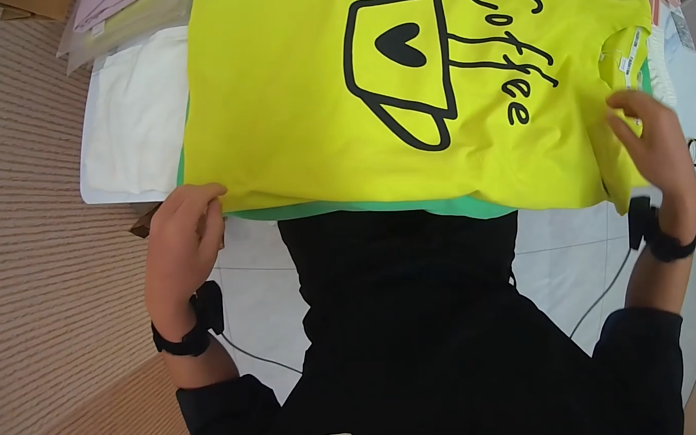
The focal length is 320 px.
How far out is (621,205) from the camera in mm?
302

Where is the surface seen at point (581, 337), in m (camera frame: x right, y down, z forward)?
(0.352, 0.198, 0.362)

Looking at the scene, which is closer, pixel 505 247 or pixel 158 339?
pixel 158 339

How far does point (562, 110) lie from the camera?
287mm

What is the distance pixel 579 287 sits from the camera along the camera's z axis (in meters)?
1.03

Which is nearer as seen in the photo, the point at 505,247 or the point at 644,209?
the point at 644,209

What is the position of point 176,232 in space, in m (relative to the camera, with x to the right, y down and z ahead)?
(-0.148, 0.015, 0.243)

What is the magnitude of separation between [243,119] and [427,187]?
0.21 m

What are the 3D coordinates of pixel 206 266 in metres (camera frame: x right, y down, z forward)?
(-0.134, 0.048, 0.274)

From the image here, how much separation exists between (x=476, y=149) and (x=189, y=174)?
12.84 inches

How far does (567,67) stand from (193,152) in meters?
0.47

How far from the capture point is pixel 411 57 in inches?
12.45

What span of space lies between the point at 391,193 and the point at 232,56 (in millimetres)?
242

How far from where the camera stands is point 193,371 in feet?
0.95

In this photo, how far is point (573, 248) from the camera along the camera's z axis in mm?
1012

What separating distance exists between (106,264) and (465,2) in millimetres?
1119

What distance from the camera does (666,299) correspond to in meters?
0.21

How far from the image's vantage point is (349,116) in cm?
32.4

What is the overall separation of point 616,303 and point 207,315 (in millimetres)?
524

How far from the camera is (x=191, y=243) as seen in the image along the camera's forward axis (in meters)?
0.25
